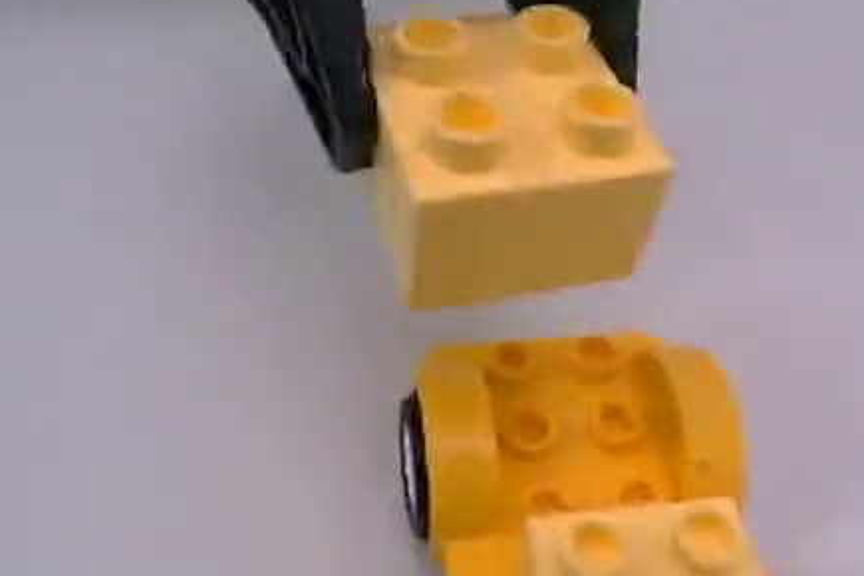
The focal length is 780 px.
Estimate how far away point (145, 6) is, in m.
0.264
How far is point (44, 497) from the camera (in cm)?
15.5
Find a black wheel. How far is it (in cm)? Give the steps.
Position in the image: (404, 424)
Endpoints: (408, 396), (418, 537)
Apparent size = √((418 − 408)² + (537 − 396)²) = 141 px
Physical size ≈ 2.6 cm
Distance from the camera = focal length × physical size ÷ apparent size = 780 × 2.6 ÷ 141 = 14.4 cm
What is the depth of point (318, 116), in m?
0.106
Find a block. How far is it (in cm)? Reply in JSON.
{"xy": [523, 165], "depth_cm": 9.0}
